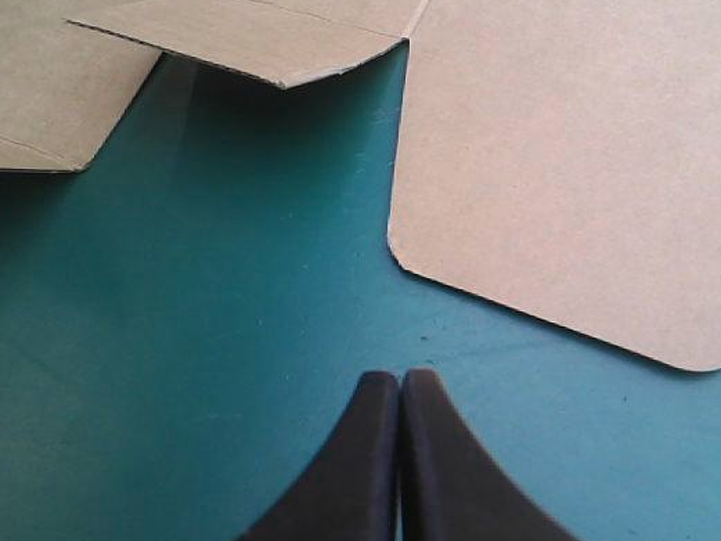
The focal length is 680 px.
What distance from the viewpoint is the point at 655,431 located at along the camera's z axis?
0.694 ft

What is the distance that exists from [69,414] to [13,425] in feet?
0.063

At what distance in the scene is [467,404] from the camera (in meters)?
0.221

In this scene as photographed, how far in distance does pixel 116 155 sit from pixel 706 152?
8.73 inches

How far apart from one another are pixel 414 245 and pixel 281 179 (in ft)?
0.190

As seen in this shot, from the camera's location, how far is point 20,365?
0.243 metres

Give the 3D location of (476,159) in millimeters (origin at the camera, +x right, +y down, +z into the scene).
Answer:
(43, -41, 252)

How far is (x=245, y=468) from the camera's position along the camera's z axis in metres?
0.222

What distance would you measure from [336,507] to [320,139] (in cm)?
20.1

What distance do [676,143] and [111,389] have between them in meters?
0.217

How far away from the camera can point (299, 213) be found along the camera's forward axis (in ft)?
0.830

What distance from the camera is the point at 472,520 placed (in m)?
0.075

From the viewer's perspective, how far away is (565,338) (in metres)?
0.225

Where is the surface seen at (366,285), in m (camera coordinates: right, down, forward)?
(0.002, 0.005, 0.240)

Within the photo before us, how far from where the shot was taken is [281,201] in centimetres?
25.5

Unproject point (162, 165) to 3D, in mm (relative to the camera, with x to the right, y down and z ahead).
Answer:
(-76, -41, 267)

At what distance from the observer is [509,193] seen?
0.246 meters

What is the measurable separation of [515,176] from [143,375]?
148 millimetres
